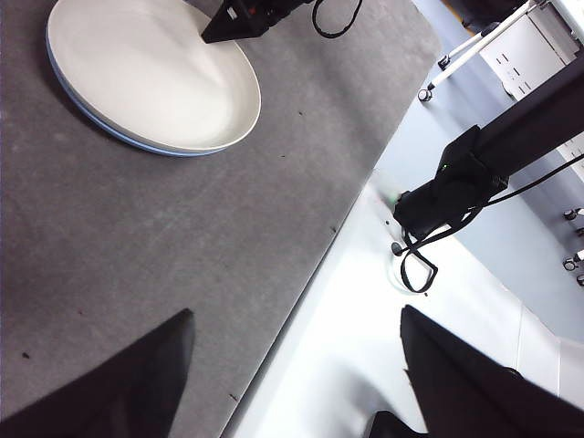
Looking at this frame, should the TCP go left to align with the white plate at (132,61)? yes
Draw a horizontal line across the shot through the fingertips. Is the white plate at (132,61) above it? yes
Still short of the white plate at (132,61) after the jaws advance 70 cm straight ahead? no
